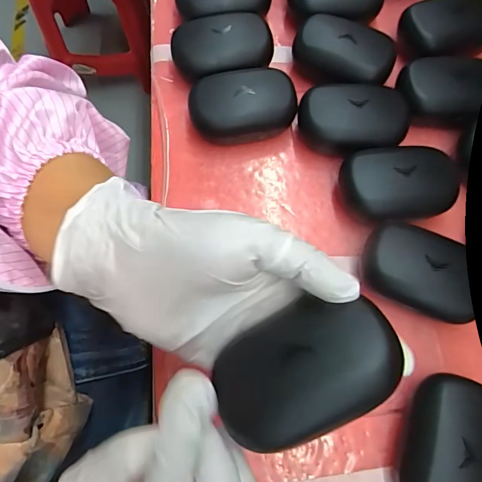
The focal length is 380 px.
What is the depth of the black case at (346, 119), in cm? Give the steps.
Opposite edges: (297, 119), (409, 119)
Actual span ≈ 9.1 cm
Span in the image = 409 - 297 = 112 px
Depth = focal length * actual span / span in the image = 380 * 9.1 / 112 = 30.9 cm
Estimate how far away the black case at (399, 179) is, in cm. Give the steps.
Opposite edges: (339, 185), (460, 180)
Actual span ≈ 9.3 cm
Span in the image = sqrt((460 - 339)^2 + (185 - 180)^2) = 121 px
Depth = focal length * actual span / span in the image = 380 * 9.3 / 121 = 29.2 cm
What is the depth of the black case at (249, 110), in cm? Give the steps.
Opposite edges: (188, 105), (297, 105)
Actual span ≈ 9.0 cm
Span in the image = 297 - 188 = 109 px
Depth = focal length * actual span / span in the image = 380 * 9.0 / 109 = 31.4 cm
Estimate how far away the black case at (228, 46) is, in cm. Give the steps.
Opposite edges: (171, 55), (271, 34)
Actual span ≈ 9.0 cm
Span in the image = sqrt((271 - 171)^2 + (55 - 34)^2) = 102 px
Depth = focal length * actual span / span in the image = 380 * 9.0 / 102 = 33.5 cm
